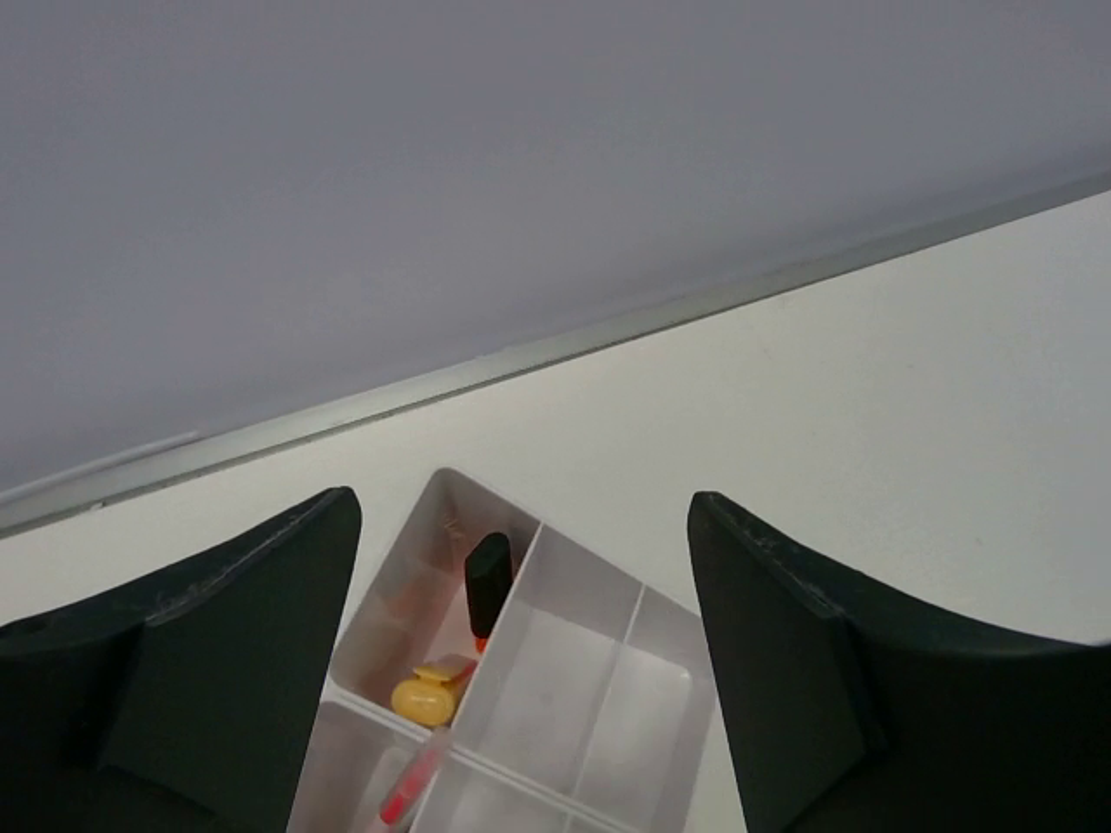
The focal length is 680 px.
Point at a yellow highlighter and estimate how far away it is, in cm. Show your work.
Location: (426, 698)
Endpoints: (413, 677), (461, 698)
Size in pixels = sqrt((461 - 413)^2 + (698 - 677)^2) = 52 px
True size: about 2.0 cm
Distance from the camera = focal length * true size / size in pixels = 680 * 2.0 / 52 = 26.2 cm
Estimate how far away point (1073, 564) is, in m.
0.41
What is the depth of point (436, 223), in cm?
36.9
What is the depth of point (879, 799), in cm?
6.9
